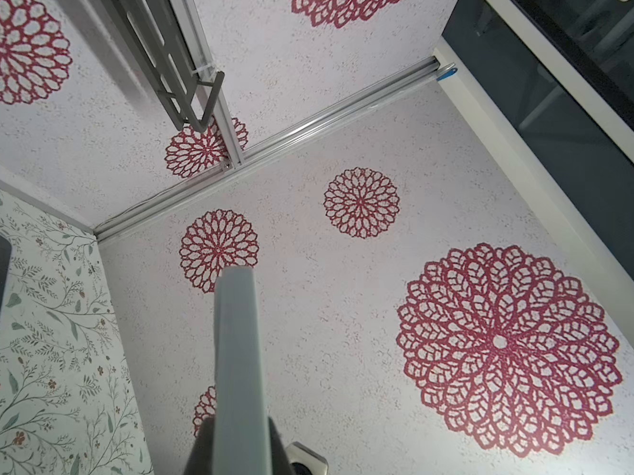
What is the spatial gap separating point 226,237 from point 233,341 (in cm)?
75.0

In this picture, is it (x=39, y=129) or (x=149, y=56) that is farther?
(x=39, y=129)

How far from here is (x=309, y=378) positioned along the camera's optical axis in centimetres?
71.1

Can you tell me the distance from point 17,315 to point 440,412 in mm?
786

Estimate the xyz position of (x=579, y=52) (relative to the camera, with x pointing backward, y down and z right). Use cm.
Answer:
(-199.2, -84.1, 123.6)

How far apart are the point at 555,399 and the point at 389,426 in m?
0.306

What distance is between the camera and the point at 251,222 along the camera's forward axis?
807mm

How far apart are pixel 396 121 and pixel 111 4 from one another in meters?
0.711

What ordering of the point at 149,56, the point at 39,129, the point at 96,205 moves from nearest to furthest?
the point at 149,56
the point at 39,129
the point at 96,205

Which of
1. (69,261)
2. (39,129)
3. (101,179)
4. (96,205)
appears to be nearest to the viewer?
(39,129)

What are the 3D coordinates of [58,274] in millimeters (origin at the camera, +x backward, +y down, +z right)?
(-516, 66, -492)

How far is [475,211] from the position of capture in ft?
2.729

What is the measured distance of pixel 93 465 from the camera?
0.426 m

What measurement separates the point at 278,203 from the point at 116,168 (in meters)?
0.392

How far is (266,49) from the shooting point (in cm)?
59.3

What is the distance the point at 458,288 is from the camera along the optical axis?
2.563ft

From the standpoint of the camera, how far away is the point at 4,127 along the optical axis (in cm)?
42.3

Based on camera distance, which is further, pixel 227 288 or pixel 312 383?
pixel 312 383

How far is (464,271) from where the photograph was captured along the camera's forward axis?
79.2 cm

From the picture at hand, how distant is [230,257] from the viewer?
77.9 centimetres

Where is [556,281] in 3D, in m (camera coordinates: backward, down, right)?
(-0.793, 0.088, 0.468)

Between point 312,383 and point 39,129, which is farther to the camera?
point 312,383

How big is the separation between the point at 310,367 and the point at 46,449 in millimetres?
502
